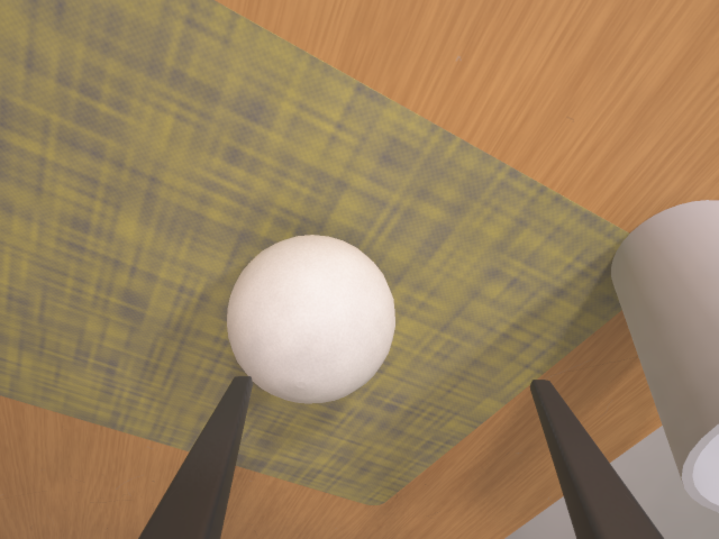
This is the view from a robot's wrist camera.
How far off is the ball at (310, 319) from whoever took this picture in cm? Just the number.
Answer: 15.8
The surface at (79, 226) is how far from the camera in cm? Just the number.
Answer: 20.9
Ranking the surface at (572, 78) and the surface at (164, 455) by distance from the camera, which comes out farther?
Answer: surface at (164, 455)
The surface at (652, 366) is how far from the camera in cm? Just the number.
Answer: 16.4
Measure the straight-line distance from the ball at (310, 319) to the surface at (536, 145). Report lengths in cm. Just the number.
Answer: 10.6
